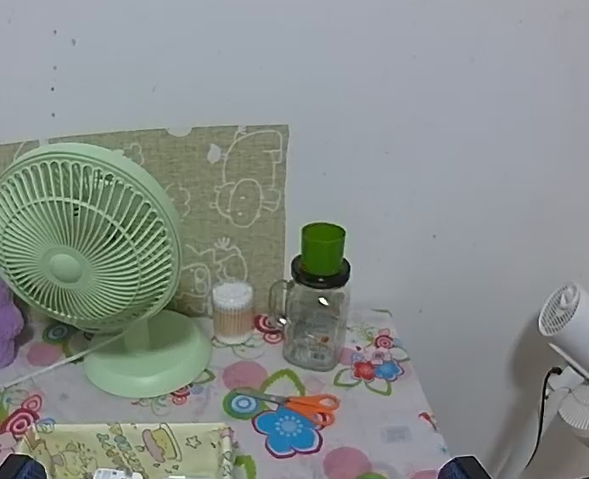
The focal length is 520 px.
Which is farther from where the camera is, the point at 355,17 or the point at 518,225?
the point at 518,225

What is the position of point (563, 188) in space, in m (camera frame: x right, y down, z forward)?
(0.441, -0.095, 0.775)

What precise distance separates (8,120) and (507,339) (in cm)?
88.8

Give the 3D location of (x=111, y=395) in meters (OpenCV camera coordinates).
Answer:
(-0.229, 0.193, 0.606)

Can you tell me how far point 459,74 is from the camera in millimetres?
673

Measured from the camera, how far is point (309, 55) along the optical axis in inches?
25.09

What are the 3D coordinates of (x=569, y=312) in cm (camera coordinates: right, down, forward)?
(41.1, 9.4, 69.7)

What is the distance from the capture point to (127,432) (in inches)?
17.30

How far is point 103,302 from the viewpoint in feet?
1.641

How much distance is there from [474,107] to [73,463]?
0.672 metres

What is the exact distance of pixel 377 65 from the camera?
0.655 metres

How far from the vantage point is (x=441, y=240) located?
2.576 ft

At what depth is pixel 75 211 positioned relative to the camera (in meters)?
0.445

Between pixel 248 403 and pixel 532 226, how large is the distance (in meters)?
0.536

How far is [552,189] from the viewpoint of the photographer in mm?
774

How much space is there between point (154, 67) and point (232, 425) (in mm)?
447

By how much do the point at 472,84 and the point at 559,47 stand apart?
0.163m

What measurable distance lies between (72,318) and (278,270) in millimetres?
331

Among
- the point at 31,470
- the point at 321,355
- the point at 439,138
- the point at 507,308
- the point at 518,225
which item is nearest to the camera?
the point at 31,470

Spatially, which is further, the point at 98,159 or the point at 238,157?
the point at 238,157

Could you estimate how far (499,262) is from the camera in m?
0.820

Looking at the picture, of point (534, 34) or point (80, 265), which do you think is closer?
point (80, 265)

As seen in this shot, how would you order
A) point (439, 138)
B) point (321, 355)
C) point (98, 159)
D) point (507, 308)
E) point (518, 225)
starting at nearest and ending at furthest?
1. point (98, 159)
2. point (321, 355)
3. point (439, 138)
4. point (518, 225)
5. point (507, 308)
